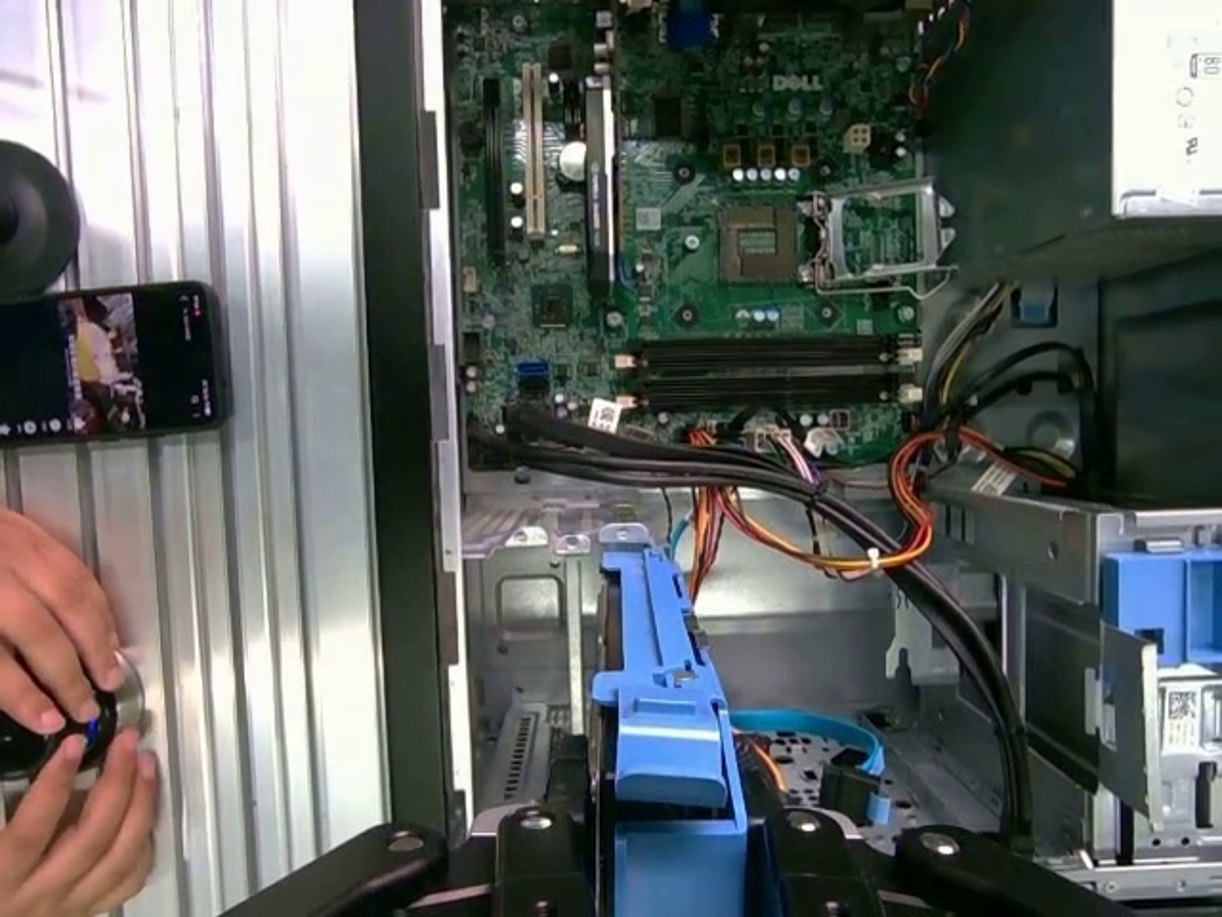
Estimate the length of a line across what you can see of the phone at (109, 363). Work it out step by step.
Real size: about 7.9 cm
Edges: (104, 289), (115, 438)
Size in pixels = sqrt((115 - 104)^2 + (438 - 289)^2) = 149 px
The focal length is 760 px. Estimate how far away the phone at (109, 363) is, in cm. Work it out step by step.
Distance from the camera = focal length * real size / size in pixels = 760 * 7.9 / 149 = 40.3 cm
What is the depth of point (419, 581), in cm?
24.9
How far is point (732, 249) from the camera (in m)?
0.401
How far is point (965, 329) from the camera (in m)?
0.394
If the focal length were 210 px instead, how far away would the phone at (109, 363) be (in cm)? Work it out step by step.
Distance from the camera = focal length * real size / size in pixels = 210 * 7.9 / 149 = 11.1 cm
